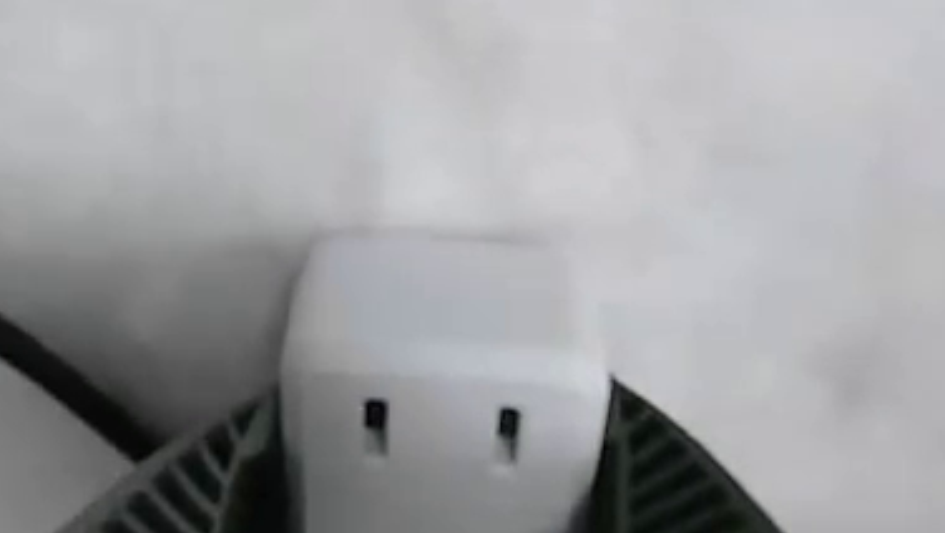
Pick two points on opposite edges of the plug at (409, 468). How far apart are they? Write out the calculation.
True span ≈ 3.1 cm
Edge pixels: (287, 460), (592, 482)
Apparent span = √((592 - 287)² + (482 - 460)²) = 306 px
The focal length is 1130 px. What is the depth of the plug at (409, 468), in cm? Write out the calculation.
Distance from the camera = focal length × true span / apparent span = 1130 × 3.1 / 306 = 11.4 cm
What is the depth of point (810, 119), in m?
0.122
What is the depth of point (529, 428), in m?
0.112
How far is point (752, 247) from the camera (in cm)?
13.0
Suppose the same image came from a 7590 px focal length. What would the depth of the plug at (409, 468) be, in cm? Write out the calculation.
Distance from the camera = focal length × true span / apparent span = 7590 × 3.1 / 306 = 76.9 cm
